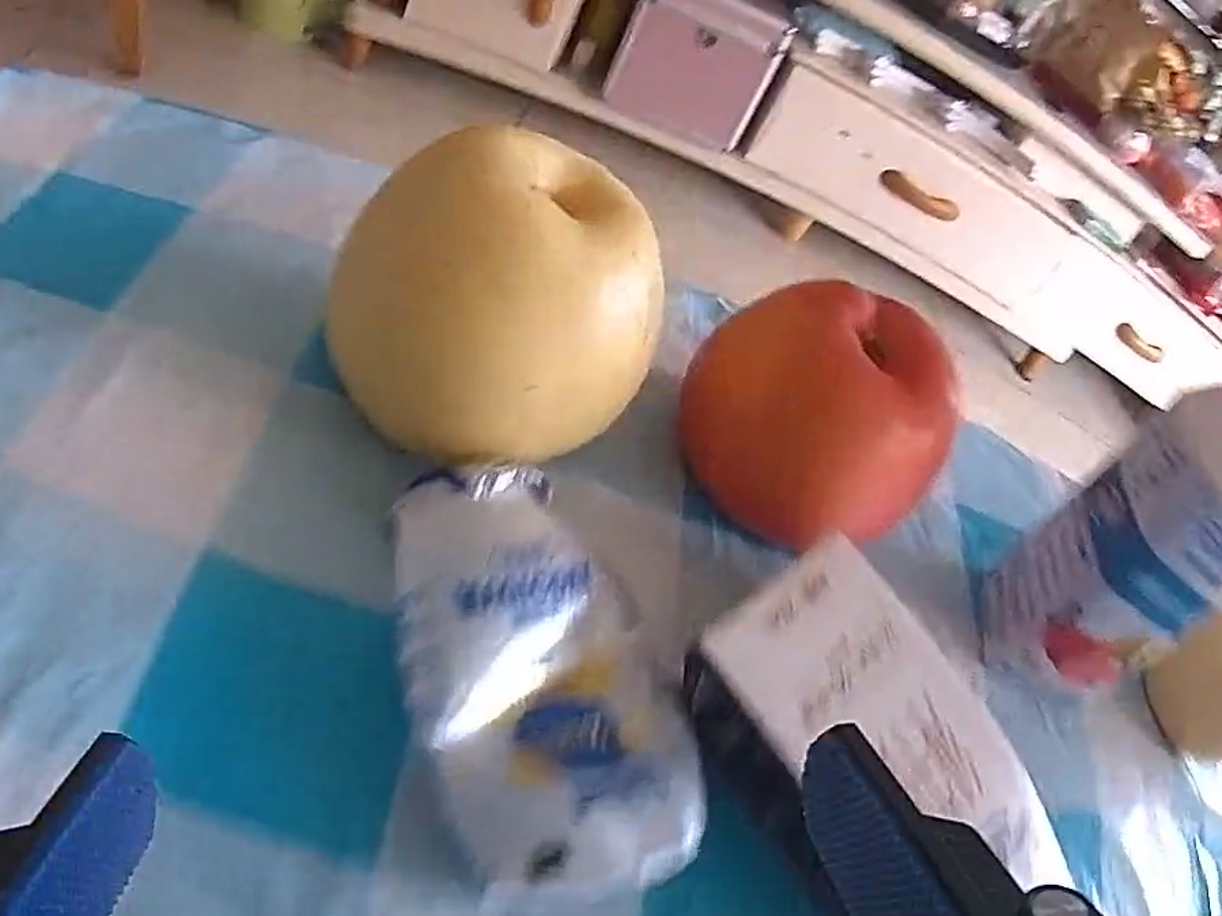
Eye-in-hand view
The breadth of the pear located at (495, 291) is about 0.07 meters.
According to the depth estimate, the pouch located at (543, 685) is 0.16 meters from the camera.
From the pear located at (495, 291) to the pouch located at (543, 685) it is 0.08 meters.
